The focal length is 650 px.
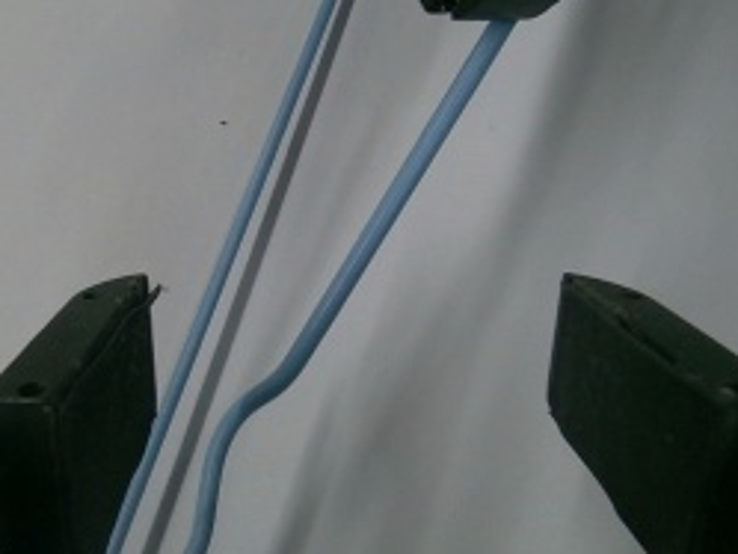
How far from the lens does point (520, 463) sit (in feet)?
0.48

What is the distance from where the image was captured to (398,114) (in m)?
0.18

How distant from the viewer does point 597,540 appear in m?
0.14

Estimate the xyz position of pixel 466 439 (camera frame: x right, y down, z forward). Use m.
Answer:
(0.022, 0.037, 0.151)

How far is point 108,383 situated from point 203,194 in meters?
0.12

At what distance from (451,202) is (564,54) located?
52 millimetres

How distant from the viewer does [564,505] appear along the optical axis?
0.467ft

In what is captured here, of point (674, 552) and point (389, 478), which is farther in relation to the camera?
point (389, 478)

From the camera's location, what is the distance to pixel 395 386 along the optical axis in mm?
158

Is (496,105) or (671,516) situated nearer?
(671,516)

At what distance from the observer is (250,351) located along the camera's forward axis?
0.17 metres

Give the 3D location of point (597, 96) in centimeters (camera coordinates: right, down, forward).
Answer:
(5.8, -4.7, 17.5)

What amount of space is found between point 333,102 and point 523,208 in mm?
65

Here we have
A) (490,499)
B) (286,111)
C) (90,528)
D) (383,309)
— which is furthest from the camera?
(286,111)

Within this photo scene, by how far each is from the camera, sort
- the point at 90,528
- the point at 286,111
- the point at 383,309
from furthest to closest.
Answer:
the point at 286,111 → the point at 383,309 → the point at 90,528

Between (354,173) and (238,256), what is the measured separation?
4.0cm

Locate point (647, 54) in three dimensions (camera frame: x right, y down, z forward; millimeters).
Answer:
(71, -58, 177)

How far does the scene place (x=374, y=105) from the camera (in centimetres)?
18.8

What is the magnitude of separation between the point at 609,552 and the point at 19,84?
234 mm

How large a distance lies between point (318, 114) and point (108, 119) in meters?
0.07

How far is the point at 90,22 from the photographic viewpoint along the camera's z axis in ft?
0.74

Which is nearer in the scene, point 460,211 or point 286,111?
point 460,211

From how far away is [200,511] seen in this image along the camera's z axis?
0.507 feet
